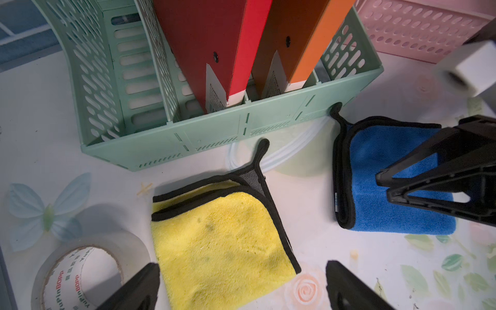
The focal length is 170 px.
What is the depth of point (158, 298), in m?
0.210
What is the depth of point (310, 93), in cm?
18.8
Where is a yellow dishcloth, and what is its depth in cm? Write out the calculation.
Location: (219, 241)
Endpoints: (154, 248), (279, 216)
Apparent size = sqrt((279 - 154)**2 + (248 - 216)**2) = 129 px
Physical size ~ 15.4 cm
Distance from the camera = focal length * physical size / apparent size = 170 * 15.4 / 129 = 20.3 cm
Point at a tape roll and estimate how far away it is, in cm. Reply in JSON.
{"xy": [53, 271], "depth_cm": 17.7}
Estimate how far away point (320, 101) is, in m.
0.224
